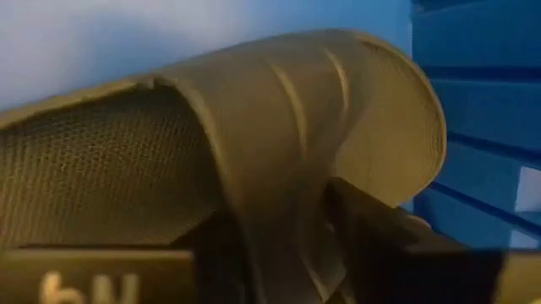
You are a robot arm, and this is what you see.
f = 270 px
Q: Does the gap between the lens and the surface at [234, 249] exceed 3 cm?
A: yes
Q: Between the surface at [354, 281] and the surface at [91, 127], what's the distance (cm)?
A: 9.8
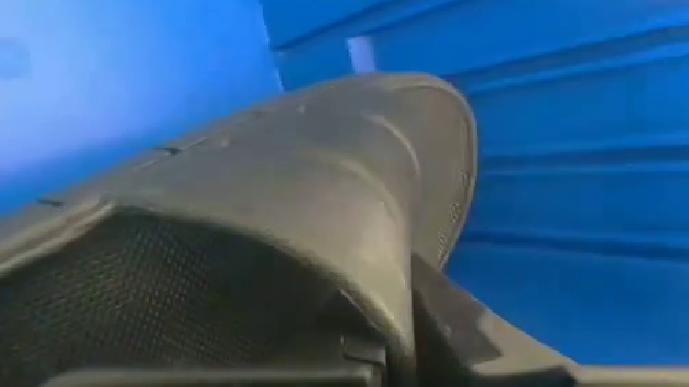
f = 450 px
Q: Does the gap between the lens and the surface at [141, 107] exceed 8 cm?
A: yes
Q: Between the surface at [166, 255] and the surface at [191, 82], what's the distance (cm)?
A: 12.6
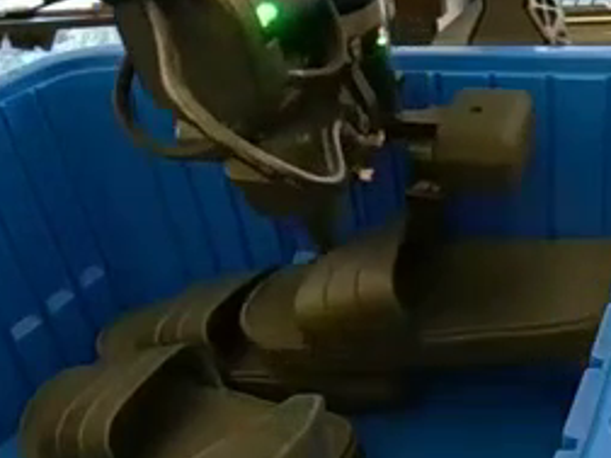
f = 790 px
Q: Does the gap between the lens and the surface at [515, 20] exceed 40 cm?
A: yes
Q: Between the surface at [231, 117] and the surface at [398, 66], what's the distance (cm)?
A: 13.2
